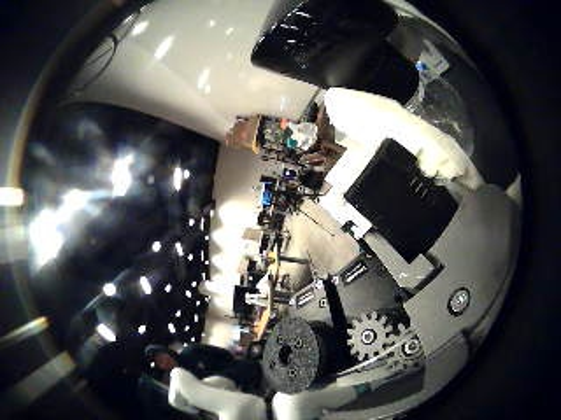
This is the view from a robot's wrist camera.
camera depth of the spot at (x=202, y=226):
19 ft
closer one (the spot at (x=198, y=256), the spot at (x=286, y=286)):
The spot at (x=286, y=286)
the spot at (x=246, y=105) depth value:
5 ft
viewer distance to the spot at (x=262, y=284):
6 ft
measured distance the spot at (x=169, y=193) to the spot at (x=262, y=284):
13 ft
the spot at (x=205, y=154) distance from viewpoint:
17 ft
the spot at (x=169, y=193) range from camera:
11 ft
